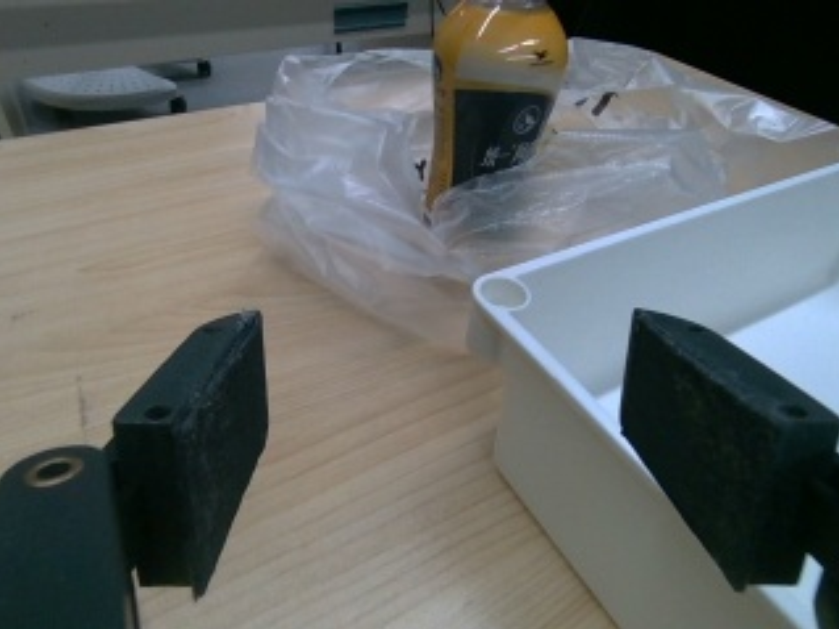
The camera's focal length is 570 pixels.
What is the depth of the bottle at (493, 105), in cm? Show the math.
Actual span ≈ 5.0 cm
Edge pixels: (435, 102), (551, 108)
Span in pixels = √((551 - 435)² + (108 - 102)²) = 116 px
Distance = focal length · actual span / span in pixels = 570 · 5.0 / 116 = 24.6 cm
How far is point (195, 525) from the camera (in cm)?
7.1
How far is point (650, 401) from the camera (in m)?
0.093
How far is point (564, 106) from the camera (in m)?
0.378
